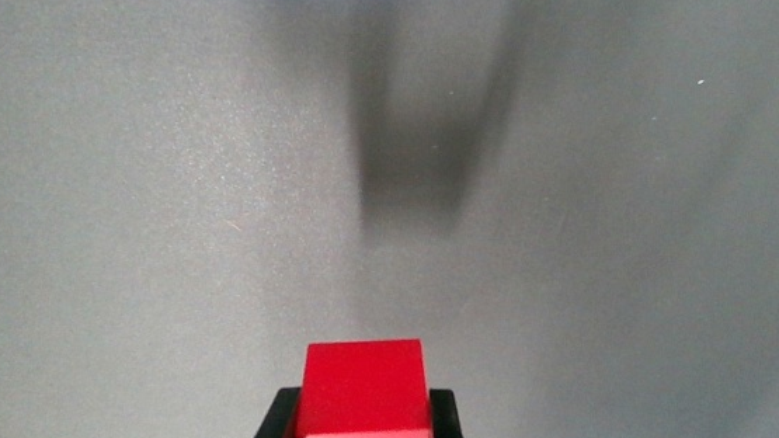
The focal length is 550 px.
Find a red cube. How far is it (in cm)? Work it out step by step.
Location: (362, 427)
Endpoints: (296, 430), (429, 423)
Apparent size = √((429 − 296)² + (430 − 423)²) = 133 px
Actual size ≈ 3.3 cm
Depth = focal length × actual size / apparent size = 550 × 3.3 / 133 = 13.6 cm
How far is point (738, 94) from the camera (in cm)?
19.7
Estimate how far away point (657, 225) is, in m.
0.227
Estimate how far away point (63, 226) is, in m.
0.202
